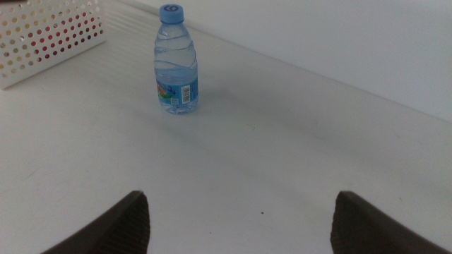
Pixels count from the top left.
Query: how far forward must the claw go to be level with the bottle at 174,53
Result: 354 mm
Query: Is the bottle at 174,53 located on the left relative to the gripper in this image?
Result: yes
